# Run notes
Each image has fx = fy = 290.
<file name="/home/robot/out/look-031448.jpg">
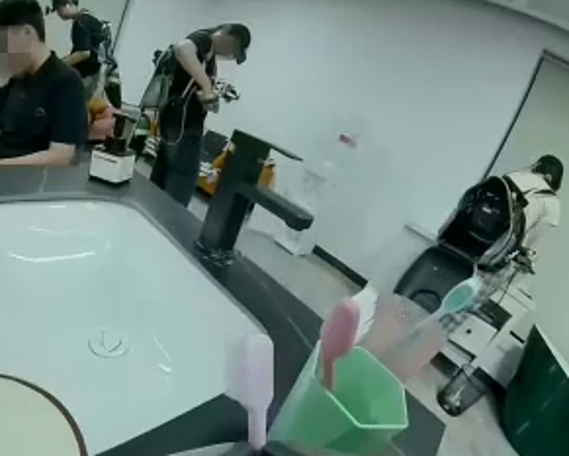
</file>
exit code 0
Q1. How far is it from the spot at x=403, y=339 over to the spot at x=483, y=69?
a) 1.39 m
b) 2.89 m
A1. b) 2.89 m

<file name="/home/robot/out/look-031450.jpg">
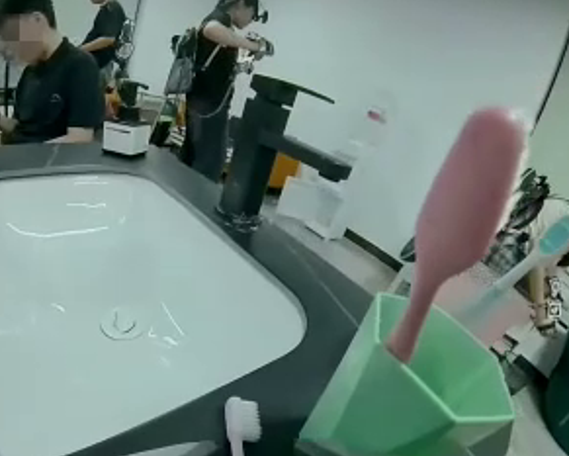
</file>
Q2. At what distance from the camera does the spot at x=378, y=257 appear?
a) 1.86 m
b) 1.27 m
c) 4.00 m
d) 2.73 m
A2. d) 2.73 m

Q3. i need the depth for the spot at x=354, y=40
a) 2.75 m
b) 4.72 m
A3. a) 2.75 m

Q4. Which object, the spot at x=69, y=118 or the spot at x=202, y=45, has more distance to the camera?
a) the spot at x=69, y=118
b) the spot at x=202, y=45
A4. b) the spot at x=202, y=45

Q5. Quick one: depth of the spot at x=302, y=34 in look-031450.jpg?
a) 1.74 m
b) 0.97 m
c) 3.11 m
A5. c) 3.11 m

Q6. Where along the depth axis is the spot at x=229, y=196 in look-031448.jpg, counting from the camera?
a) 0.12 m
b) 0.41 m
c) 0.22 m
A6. b) 0.41 m

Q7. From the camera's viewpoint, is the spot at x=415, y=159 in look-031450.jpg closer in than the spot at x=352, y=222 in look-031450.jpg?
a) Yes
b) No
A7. a) Yes

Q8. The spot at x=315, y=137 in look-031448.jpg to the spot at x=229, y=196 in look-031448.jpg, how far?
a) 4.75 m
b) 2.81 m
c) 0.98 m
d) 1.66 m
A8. b) 2.81 m

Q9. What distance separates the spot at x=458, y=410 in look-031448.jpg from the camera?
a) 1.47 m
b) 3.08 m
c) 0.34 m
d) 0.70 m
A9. a) 1.47 m

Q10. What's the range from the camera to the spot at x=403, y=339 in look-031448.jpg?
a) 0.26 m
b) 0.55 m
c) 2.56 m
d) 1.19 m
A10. a) 0.26 m

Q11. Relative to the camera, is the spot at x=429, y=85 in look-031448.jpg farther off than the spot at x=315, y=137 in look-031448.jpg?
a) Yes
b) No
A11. b) No

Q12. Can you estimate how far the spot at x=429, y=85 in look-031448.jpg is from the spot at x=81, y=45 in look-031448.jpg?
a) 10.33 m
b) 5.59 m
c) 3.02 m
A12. c) 3.02 m

